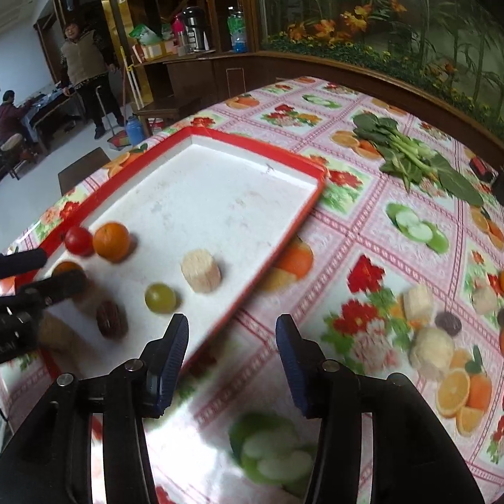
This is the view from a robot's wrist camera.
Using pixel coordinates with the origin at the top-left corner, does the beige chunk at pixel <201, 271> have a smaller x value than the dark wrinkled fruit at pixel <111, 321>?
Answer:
No.
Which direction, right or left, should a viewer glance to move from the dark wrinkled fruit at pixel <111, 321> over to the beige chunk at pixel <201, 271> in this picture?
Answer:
Right.
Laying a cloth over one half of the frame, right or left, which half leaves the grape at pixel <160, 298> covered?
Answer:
Left.
